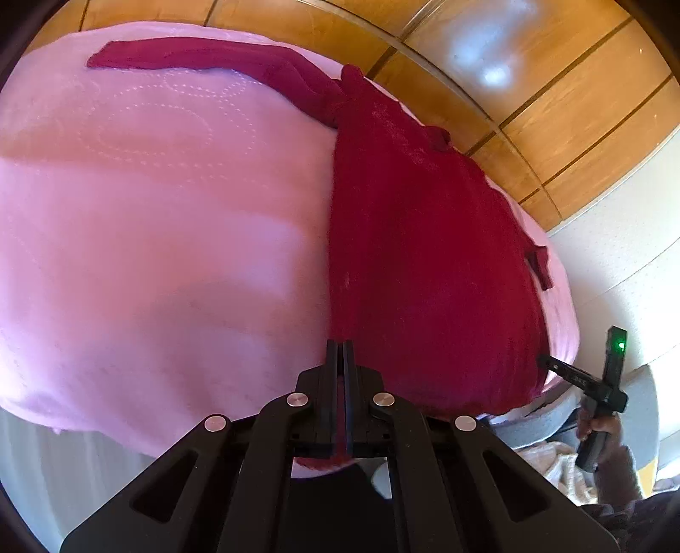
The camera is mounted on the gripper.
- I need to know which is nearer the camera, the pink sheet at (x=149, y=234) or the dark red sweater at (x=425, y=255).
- The pink sheet is in front.
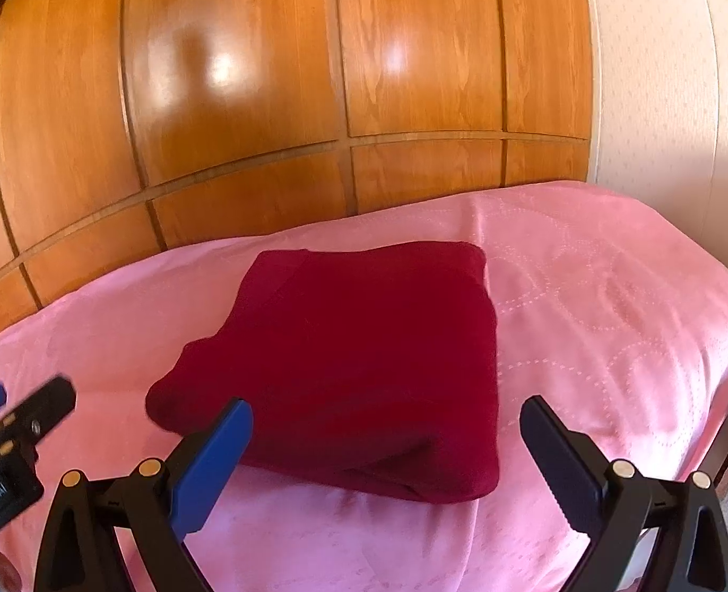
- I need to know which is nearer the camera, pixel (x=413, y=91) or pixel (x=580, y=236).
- Pixel (x=580, y=236) is in front.
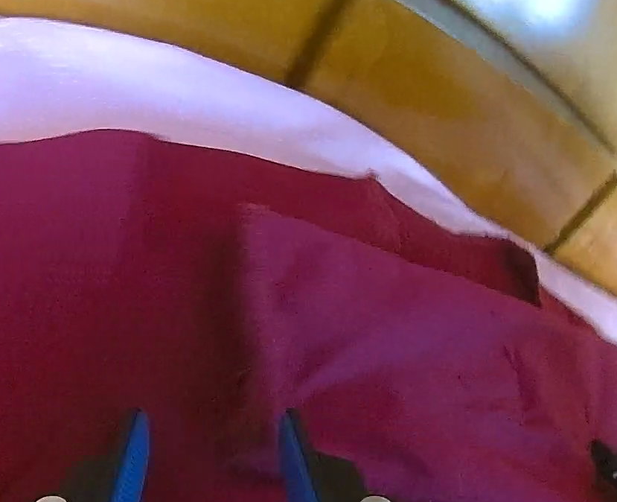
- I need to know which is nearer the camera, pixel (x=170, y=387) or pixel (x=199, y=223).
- Pixel (x=170, y=387) is in front.
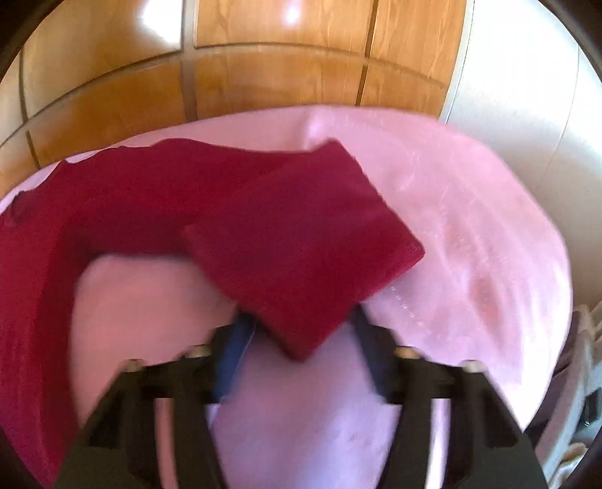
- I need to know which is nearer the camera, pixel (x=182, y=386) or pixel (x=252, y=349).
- Pixel (x=182, y=386) is in front.
